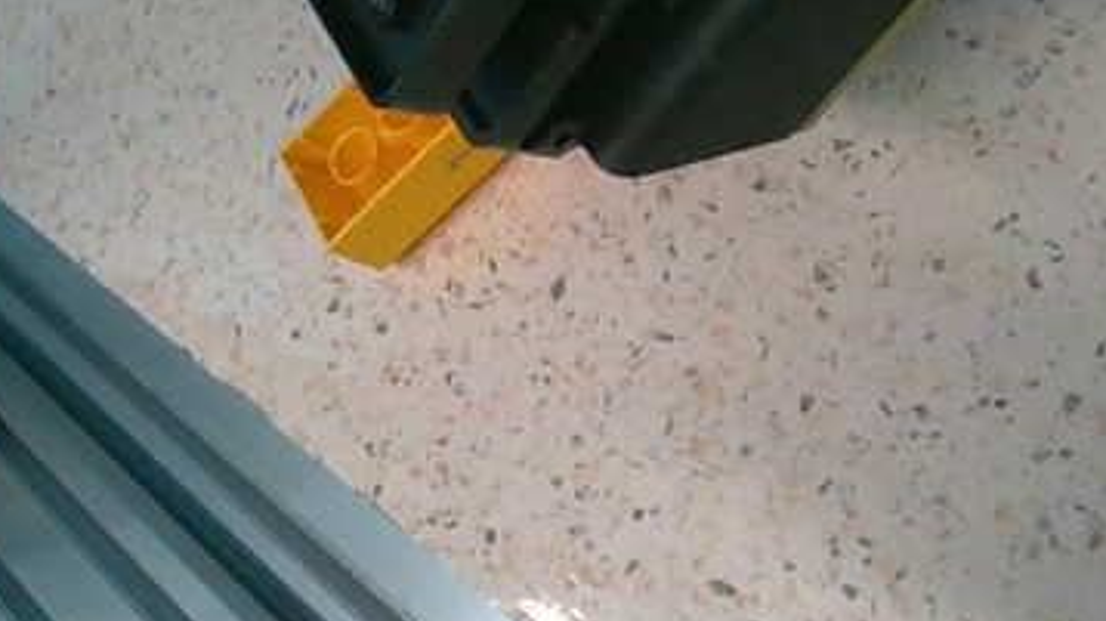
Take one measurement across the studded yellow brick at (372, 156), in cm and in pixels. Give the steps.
Physical size ~ 3.7 cm
Edge pixels: (325, 106), (438, 225)
Size in the image = sqrt((438 - 325)**2 + (225 - 106)**2) = 164 px
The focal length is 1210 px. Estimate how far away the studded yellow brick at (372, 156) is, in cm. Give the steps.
Distance = focal length * physical size / size in the image = 1210 * 3.7 / 164 = 27.3 cm
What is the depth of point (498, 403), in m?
0.26
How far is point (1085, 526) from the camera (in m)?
0.20
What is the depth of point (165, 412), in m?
0.32
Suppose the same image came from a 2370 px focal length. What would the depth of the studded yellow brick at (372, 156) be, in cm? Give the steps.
Distance = focal length * physical size / size in the image = 2370 * 3.7 / 164 = 53.5 cm
